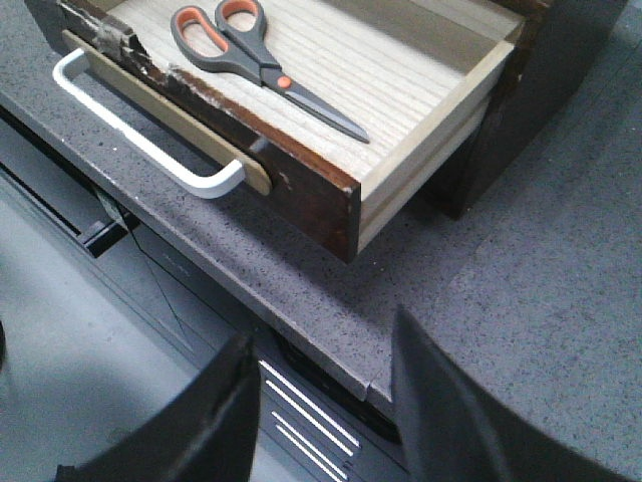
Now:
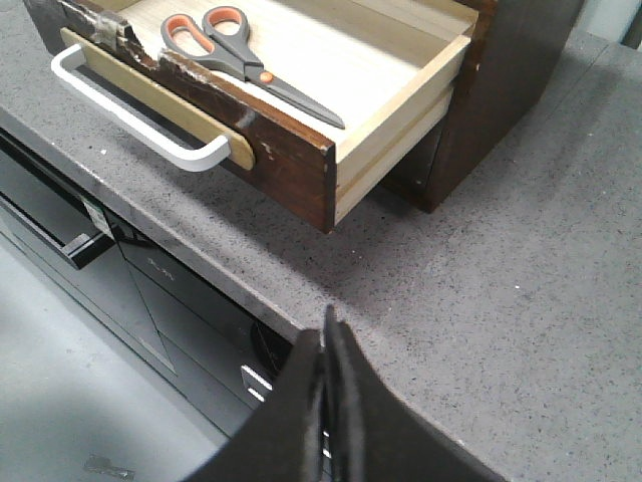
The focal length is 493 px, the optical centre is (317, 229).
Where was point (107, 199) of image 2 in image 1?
[120, 199]
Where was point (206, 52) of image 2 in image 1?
[219, 51]
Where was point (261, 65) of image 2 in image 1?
[278, 68]
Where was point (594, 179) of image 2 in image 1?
[635, 180]
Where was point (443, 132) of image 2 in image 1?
[476, 141]
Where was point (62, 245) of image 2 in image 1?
[78, 233]
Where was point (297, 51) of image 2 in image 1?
[317, 48]
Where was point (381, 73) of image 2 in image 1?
[409, 75]
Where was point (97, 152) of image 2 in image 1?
[108, 149]
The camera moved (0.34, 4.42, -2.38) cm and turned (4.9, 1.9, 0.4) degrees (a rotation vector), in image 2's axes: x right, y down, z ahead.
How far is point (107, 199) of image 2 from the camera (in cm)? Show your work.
Same point in image 1: (120, 199)
Lens distortion: small
With the camera's turn undone = (120, 199) rotated by (-4.9, -1.9, -0.4) degrees = (101, 243)
Parallax in y = 243 − 199 = 44 px
Pixels from centre = 243 − 229 = 14 px
Depth = (focal length × move down − pixels from centre × move ahead) ÷ parallax = (493 × 4.42 − 14 × (-2.38)) ÷ 44 = (2179.06 − (-33.32)) ÷ 44 = 2212.38 ÷ 44 = 50.3 cm
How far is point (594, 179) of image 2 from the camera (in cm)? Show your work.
Same point in image 1: (635, 180)
Lens distortion: small
With the camera's turn undone = (635, 180) rotated by (-4.9, -1.9, -0.4) degrees = (611, 221)
Parallax in y = 221 − 179 = 42 px
Pixels from centre = 221 − 229 = -8 px
Depth = (focal length × move down − pixels from centre × move ahead) ÷ parallax = (493 × 4.42 − (-8) × (-2.38)) ÷ 42 = (2179.06 − 19.04) ÷ 42 = 2160.02 ÷ 42 = 51.4 cm
